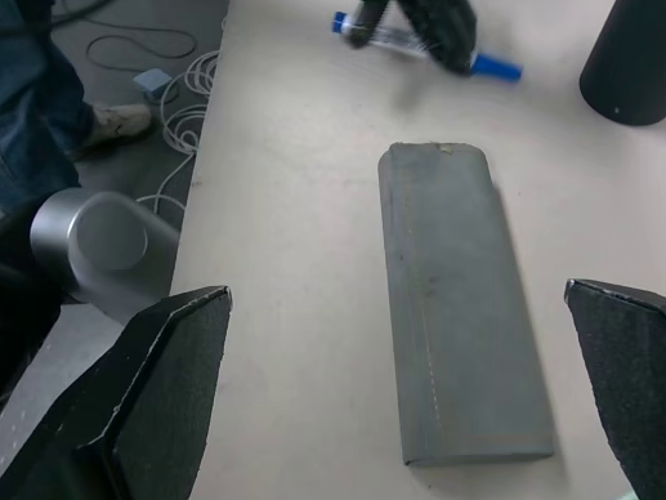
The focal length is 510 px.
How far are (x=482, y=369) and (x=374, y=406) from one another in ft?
0.15

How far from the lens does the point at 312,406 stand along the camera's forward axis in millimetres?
207

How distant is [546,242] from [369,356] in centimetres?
11.0

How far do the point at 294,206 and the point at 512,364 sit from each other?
0.13 metres

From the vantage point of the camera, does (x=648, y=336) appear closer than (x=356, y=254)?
Yes

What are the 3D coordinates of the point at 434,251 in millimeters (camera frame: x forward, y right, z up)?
(235, 47, -1)

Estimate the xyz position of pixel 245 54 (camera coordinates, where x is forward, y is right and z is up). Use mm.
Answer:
(319, -55, 123)

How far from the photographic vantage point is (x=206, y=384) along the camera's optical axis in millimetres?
89

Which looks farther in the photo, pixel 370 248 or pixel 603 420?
pixel 370 248

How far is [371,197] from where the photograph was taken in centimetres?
26.3

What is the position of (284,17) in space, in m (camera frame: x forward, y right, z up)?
(0.337, -0.033, 0.155)

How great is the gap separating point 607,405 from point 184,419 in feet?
0.23

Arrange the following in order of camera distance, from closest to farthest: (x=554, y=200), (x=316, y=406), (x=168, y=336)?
(x=168, y=336), (x=316, y=406), (x=554, y=200)

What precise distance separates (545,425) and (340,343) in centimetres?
8.8

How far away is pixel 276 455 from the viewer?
199mm

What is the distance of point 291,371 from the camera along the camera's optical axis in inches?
8.49

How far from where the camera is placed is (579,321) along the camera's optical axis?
96 millimetres

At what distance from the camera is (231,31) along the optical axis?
0.33 meters

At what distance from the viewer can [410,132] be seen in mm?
289

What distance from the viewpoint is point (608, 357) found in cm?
8.6

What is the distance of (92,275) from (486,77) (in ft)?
0.88

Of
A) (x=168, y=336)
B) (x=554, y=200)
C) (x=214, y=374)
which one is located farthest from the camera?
(x=554, y=200)

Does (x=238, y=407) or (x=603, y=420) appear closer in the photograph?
(x=603, y=420)
